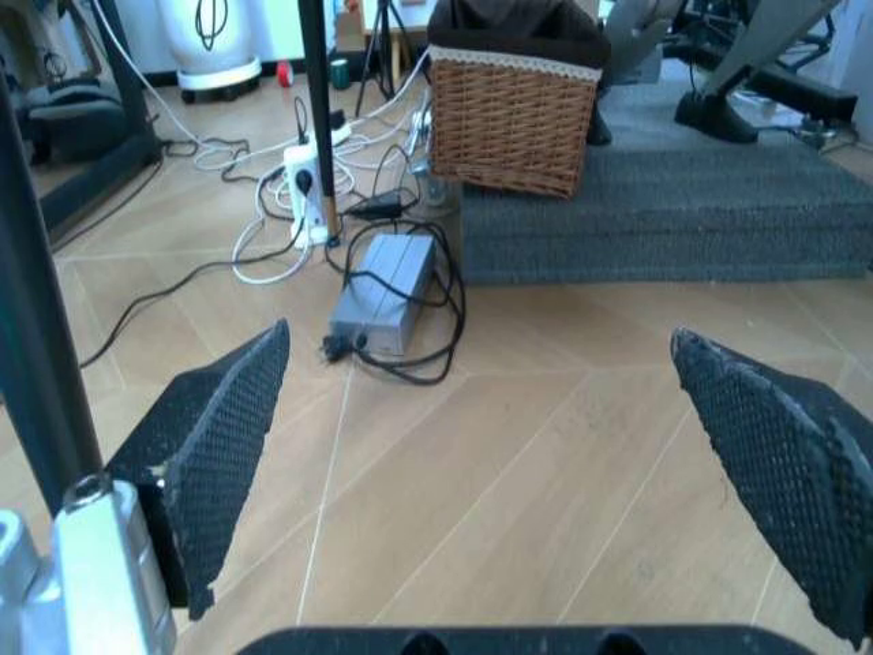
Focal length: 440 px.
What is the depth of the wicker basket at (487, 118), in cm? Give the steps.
True span ≈ 28.6 cm
Endpoints: (433, 111), (586, 133)
Span in pixels = √((586 - 433)² + (133 - 111)²) = 155 px
Distance from the camera = focal length × true span / span in pixels = 440 × 28.6 / 155 = 81.2 cm
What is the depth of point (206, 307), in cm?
92.1
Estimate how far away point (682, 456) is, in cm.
59.9
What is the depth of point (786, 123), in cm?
121.4
